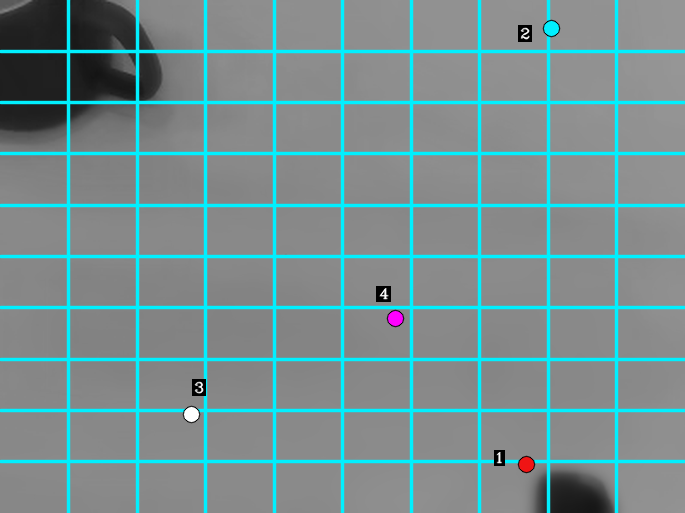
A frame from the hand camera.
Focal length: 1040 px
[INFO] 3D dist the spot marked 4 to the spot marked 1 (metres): 0.094
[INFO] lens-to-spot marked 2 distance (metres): 0.595
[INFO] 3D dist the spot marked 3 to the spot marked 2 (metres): 0.298
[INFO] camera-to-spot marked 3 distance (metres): 0.490
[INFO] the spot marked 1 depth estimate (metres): 0.475
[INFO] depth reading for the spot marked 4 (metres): 0.511
